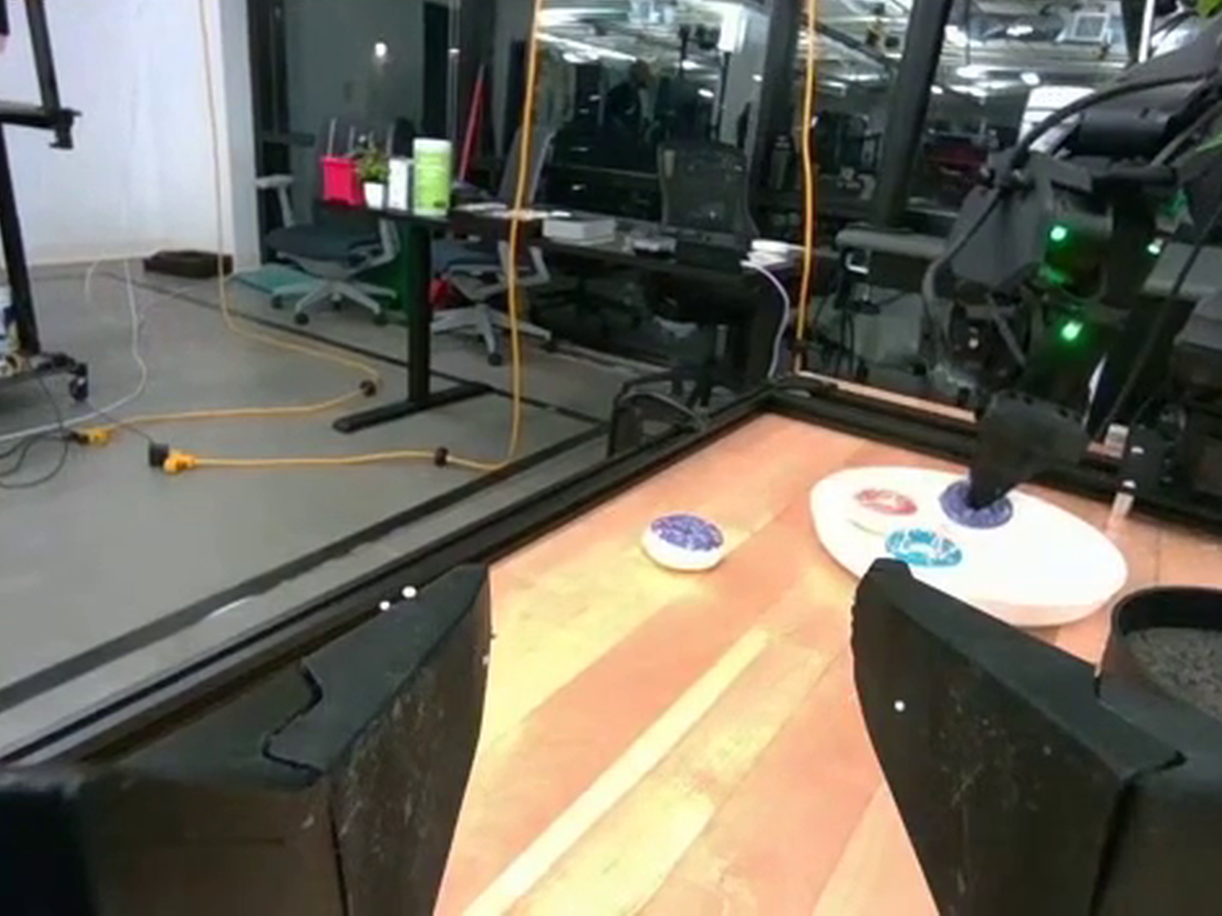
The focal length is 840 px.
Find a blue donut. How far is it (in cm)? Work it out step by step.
Location: (943, 556)
Edges: (886, 548), (958, 548)
Size in pixels = 958 - 886 = 72 px
True size: about 4.6 cm
Distance from the camera = focal length * true size / size in pixels = 840 * 4.6 / 72 = 53.7 cm
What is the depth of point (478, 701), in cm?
9.8
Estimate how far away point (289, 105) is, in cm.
448.2
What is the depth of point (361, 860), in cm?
6.4
